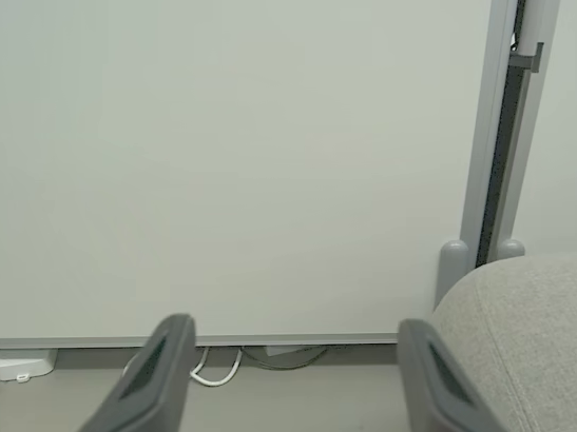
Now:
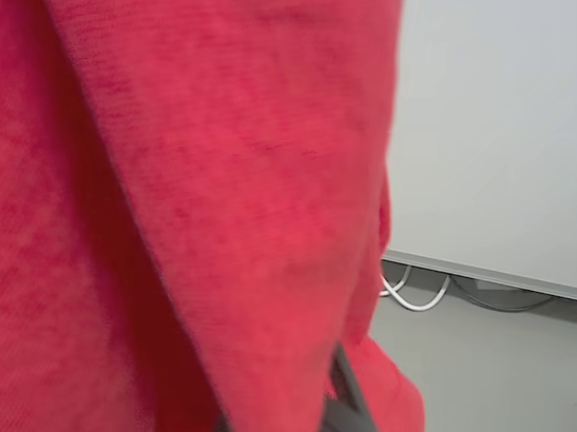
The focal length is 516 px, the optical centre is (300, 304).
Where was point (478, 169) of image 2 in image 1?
[229, 251]
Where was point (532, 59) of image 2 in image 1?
[241, 161]
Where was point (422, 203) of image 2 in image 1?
[193, 289]
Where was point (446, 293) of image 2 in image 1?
[240, 365]
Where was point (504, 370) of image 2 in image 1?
[296, 416]
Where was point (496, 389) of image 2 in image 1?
out of view
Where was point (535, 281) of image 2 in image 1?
[304, 336]
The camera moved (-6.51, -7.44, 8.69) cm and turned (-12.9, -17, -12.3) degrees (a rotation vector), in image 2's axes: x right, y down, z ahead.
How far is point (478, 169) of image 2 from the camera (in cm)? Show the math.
Match in image 1: (229, 251)
Lens distortion: small
With the camera's turn undone = (229, 251) rotated by (12.9, 17, 12.3) degrees = (410, 130)
Disparity in x = 410 − 478 = -68 px
Pixels from centre = 410 − 300 = 110 px
Depth = (focal length × move right − pixels from centre × move ahead) ÷ disparity = (516 × (-6.51) − 110 × 8.69) ÷ (-68) = (-3359.16 − 955.9) ÷ (-68) = -4315.06 ÷ (-68) = 63.5 cm
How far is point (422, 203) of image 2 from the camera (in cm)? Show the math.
Match in image 1: (193, 289)
Lens distortion: small
With the camera's turn undone = (193, 289) rotated by (12.9, 17, 12.3) degrees = (365, 165)
Disparity in x = 365 − 422 = -57 px
Pixels from centre = 365 − 300 = 65 px
Depth = (focal length × move right − pixels from centre × move ahead) ÷ disparity = (516 × (-6.51) − 65 × 8.69) ÷ (-57) = (-3359.16 − 564.85) ÷ (-57) = -3924.01 ÷ (-57) = 68.8 cm
